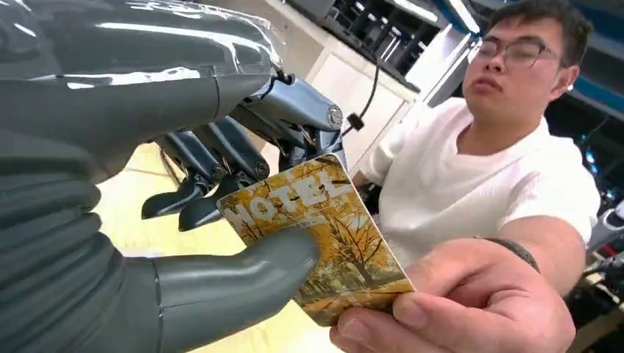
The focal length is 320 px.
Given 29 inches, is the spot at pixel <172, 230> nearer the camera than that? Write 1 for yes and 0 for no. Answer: 1
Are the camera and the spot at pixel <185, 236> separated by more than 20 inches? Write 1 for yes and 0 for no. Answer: 0
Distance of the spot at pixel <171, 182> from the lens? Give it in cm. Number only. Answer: 35.3
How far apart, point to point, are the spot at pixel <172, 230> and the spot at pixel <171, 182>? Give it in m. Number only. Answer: 0.070
